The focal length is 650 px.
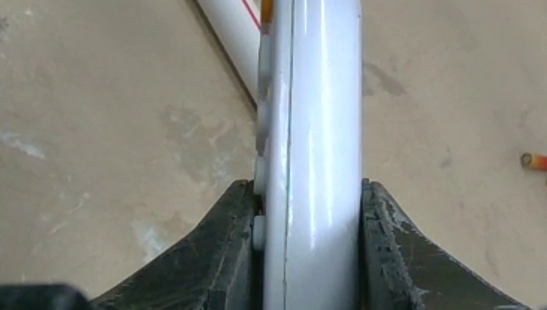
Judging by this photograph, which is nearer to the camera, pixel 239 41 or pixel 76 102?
pixel 76 102

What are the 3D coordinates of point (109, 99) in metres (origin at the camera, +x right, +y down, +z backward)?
(-0.072, -0.025, -0.294)

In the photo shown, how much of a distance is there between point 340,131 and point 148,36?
0.214m

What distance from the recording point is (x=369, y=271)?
0.369ft

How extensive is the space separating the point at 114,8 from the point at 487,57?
0.966 ft

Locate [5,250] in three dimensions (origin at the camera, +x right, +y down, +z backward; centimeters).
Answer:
(-9.9, 3.5, -25.3)

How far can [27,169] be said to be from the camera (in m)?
0.266

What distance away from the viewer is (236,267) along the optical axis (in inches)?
3.71

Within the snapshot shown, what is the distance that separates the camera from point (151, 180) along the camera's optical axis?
0.295 m

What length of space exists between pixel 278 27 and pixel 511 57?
16.72 inches

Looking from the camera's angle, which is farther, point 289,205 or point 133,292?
point 289,205

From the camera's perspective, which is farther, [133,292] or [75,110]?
[75,110]

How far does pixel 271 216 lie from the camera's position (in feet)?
0.377

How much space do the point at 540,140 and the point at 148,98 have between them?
0.318 meters

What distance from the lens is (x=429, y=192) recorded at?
0.396 meters

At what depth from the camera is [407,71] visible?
0.419 meters

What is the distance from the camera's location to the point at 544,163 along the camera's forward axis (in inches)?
18.29

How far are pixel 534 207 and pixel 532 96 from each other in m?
0.096

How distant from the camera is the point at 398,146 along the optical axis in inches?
15.43

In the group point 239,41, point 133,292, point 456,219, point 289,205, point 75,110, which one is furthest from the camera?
point 456,219

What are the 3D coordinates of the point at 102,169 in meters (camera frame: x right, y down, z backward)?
(-0.072, 0.006, -0.283)

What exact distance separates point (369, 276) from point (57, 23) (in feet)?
0.734

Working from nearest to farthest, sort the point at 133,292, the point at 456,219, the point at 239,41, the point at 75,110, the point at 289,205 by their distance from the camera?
the point at 133,292
the point at 289,205
the point at 75,110
the point at 239,41
the point at 456,219
